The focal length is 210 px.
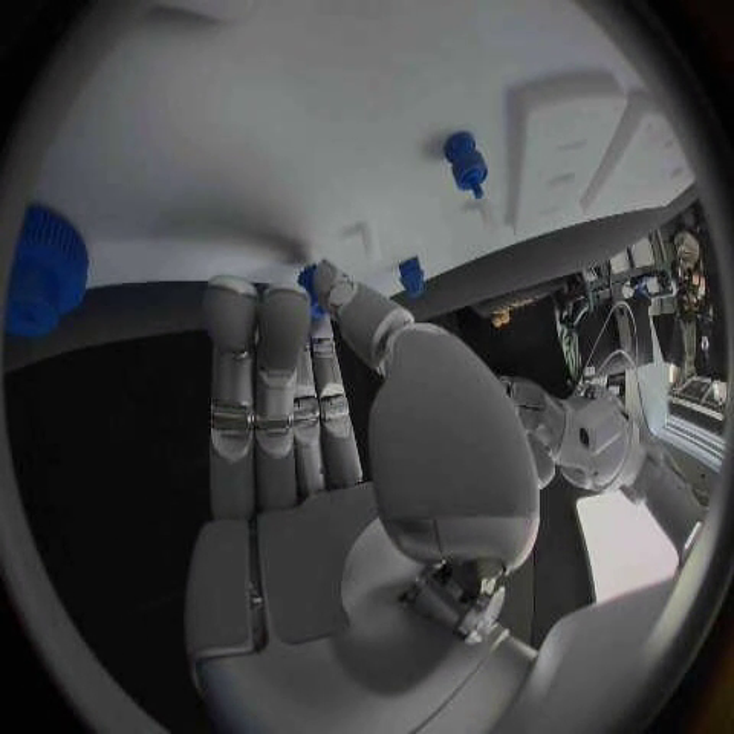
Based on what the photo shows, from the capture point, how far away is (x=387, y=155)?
0.064 meters

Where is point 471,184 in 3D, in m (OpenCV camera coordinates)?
(0.043, -0.057, 0.062)

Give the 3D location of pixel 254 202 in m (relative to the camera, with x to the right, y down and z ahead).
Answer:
(-0.044, -0.054, 0.069)

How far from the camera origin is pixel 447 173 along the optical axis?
7.7 cm

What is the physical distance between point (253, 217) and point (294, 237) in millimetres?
28

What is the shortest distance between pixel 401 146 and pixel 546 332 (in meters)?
2.688

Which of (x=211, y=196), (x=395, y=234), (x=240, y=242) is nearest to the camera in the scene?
(x=211, y=196)

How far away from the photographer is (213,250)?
0.273 feet

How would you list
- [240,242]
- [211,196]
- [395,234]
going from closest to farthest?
[211,196]
[240,242]
[395,234]

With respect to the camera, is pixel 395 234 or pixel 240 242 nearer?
pixel 240 242

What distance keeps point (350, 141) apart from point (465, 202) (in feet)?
0.265

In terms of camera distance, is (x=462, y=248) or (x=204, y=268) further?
(x=462, y=248)

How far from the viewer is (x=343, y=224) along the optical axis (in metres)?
0.102

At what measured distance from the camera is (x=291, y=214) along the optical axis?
84mm

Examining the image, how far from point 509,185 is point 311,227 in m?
0.114

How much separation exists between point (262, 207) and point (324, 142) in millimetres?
36

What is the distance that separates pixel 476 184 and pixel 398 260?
109mm

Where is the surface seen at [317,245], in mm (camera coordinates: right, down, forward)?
(-27, -59, 116)

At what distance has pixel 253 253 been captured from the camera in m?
0.101

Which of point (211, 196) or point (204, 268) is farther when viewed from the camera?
point (204, 268)

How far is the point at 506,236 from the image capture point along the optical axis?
14.7cm

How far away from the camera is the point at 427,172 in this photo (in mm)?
75

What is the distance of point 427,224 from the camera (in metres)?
0.119
